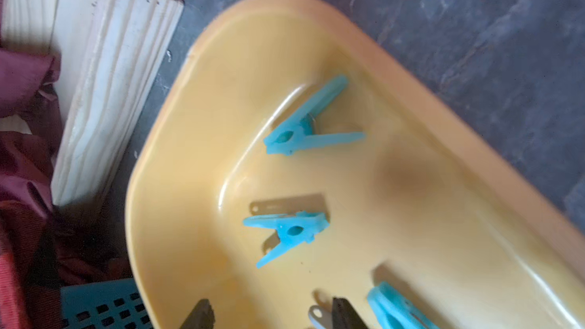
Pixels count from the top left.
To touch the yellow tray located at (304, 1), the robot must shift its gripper 1.0 cm right, 9.3 cm up and 2.8 cm forward.
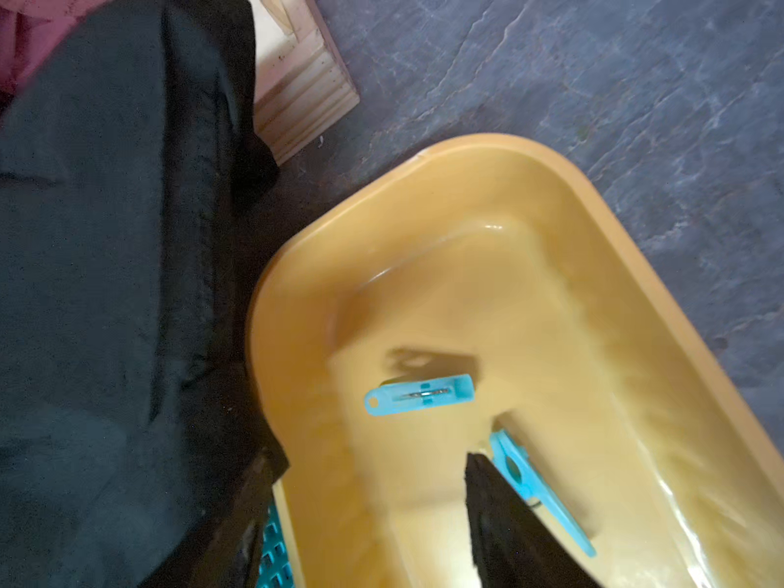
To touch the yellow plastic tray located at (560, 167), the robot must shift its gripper 7.1 cm right, 7.1 cm up and 6.4 cm forward.
